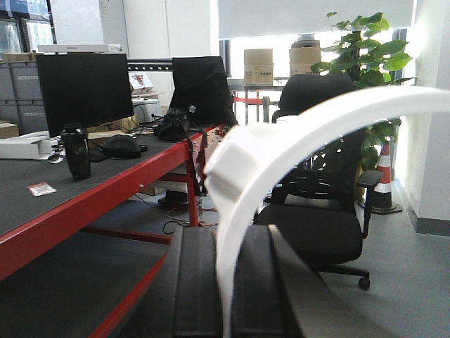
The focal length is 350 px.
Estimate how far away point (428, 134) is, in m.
2.140
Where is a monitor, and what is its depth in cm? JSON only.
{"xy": [85, 91], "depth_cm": 151.5}
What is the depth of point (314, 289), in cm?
7.8
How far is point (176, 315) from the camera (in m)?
0.075
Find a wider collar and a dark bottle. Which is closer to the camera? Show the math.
Wider collar: pixel (239, 158), depth ~ 8.9 cm
Dark bottle: pixel (76, 151), depth ~ 128.7 cm
Compare the depths: 8.9 < 128.7
Closer: wider collar
